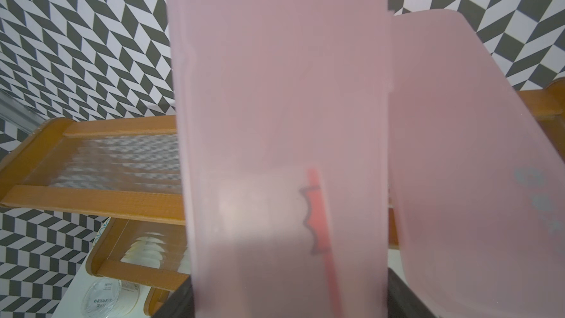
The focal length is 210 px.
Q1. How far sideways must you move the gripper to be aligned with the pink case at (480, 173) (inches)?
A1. Right by 4.2 in.

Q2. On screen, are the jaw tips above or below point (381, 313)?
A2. Above.

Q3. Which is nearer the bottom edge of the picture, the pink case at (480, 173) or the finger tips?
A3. The finger tips.

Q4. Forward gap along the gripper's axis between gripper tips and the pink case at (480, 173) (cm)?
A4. 3.7 cm.

